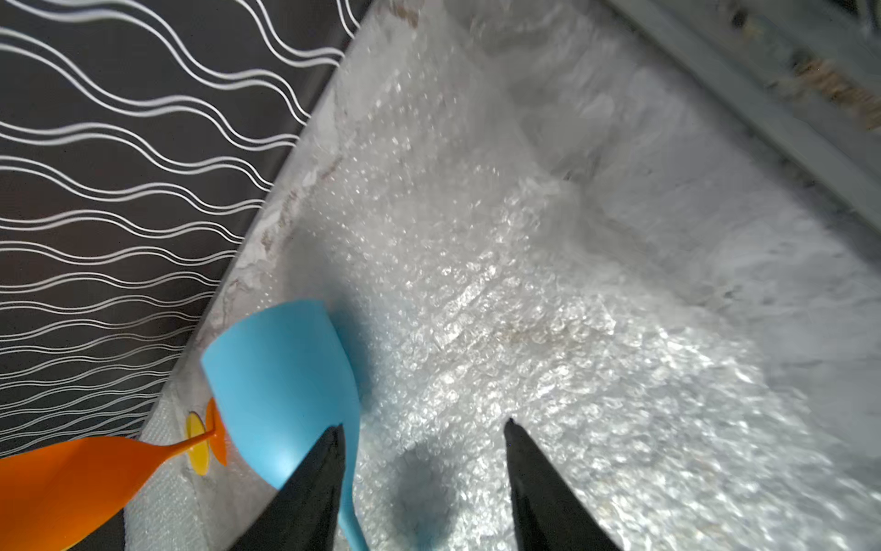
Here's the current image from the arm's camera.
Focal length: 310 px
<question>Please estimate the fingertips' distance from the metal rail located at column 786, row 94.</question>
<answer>About 0.160 metres.</answer>
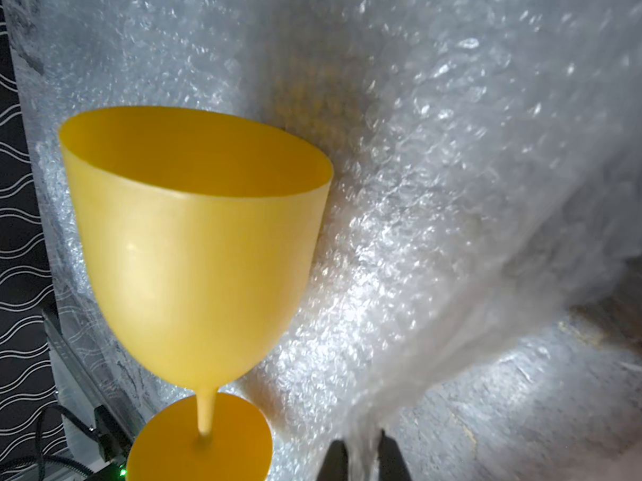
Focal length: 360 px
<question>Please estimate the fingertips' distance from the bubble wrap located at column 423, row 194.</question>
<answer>About 0.082 metres.</answer>
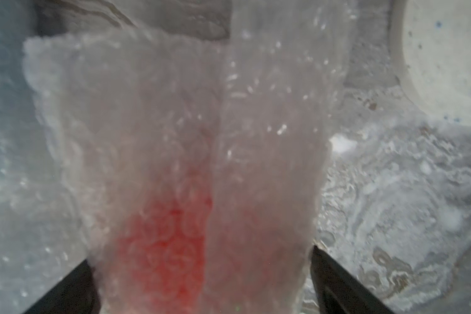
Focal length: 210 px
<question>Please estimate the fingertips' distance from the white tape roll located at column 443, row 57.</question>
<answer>About 0.173 metres.</answer>
